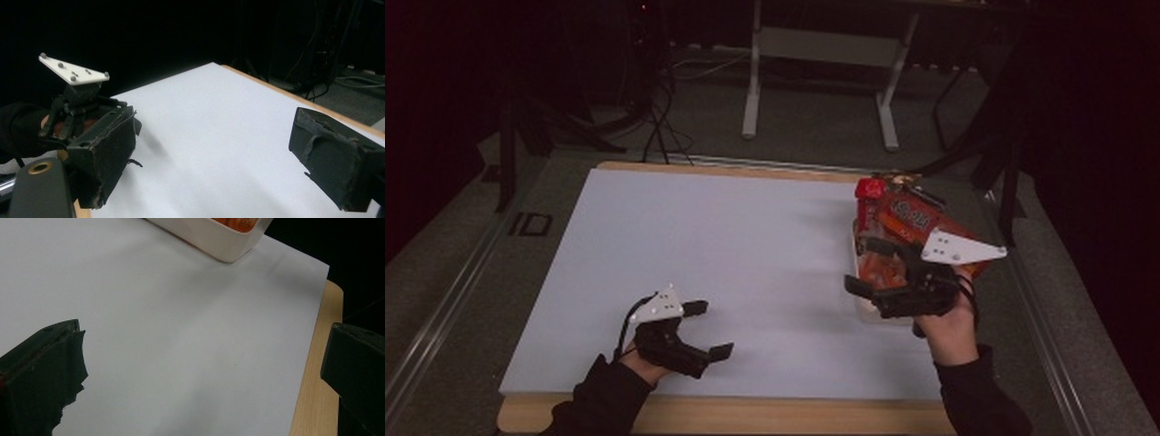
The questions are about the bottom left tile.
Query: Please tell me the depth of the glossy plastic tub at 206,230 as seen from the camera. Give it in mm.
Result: 329mm
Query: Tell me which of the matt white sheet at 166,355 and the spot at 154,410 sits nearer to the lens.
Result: the spot at 154,410
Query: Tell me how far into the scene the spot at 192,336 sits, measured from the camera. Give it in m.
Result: 0.226m
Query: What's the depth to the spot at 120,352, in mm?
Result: 189mm
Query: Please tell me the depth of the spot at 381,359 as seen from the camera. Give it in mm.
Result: 68mm
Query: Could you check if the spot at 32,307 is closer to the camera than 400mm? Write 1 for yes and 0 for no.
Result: 1
